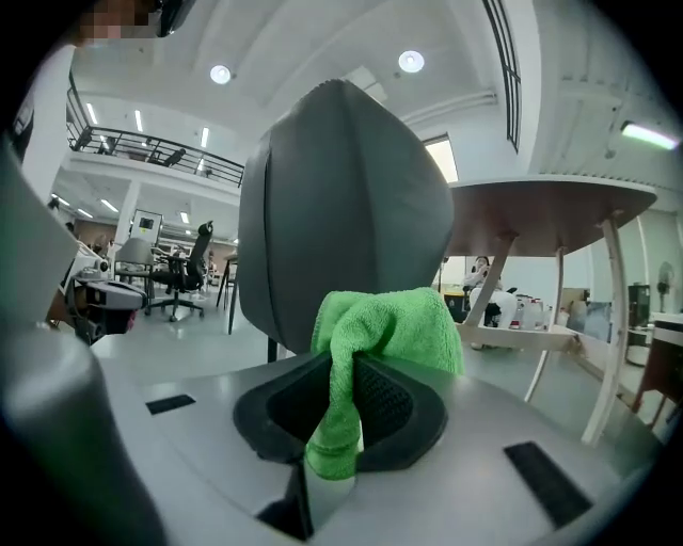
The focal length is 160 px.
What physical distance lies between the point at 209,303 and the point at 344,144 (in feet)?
10.31

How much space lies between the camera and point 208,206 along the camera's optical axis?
355.7 centimetres

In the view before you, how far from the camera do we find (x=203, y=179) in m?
2.87

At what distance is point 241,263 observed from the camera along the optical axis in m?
0.29

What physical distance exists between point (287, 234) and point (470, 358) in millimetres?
1637

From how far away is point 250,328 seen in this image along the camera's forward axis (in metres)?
1.46

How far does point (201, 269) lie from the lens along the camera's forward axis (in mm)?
1509

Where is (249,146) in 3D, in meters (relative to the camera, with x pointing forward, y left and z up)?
(3.949, 3.000, 4.071)

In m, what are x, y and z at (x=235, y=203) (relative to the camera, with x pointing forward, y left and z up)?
(3.620, 2.849, 1.866)

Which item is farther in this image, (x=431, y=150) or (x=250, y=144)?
(x=250, y=144)

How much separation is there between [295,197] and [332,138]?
0.08m

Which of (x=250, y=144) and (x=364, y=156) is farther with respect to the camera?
(x=250, y=144)

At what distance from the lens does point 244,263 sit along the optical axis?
277mm

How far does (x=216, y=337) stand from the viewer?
108.5 cm

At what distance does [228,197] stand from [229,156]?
1.72 m

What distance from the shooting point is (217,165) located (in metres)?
3.40

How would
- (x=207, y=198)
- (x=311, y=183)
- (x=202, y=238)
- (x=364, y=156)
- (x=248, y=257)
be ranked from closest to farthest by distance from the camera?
(x=364, y=156) → (x=311, y=183) → (x=248, y=257) → (x=202, y=238) → (x=207, y=198)

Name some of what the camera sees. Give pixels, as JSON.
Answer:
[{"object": "cloth", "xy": [383, 331]}]
